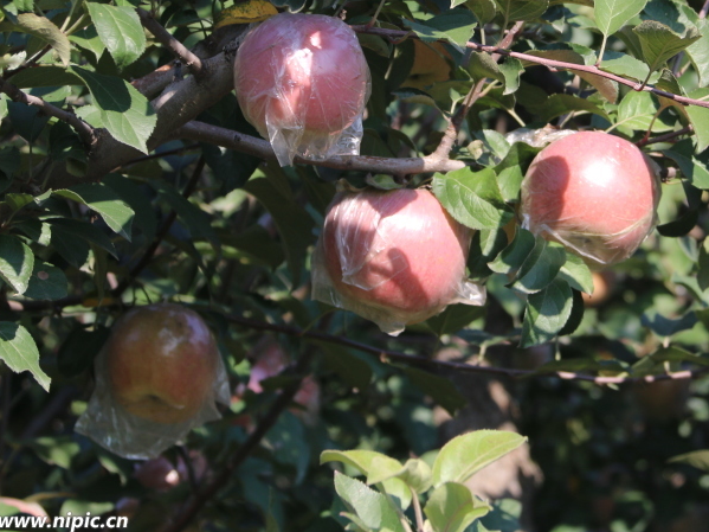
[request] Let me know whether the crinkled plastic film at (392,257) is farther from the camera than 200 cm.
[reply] no
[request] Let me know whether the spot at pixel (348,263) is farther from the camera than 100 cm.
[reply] no
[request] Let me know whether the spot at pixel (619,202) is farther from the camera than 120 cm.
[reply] no
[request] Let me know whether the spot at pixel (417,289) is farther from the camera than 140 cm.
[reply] no
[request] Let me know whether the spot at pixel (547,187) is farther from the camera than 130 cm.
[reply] no
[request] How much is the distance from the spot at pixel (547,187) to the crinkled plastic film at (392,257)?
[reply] 0.098 m
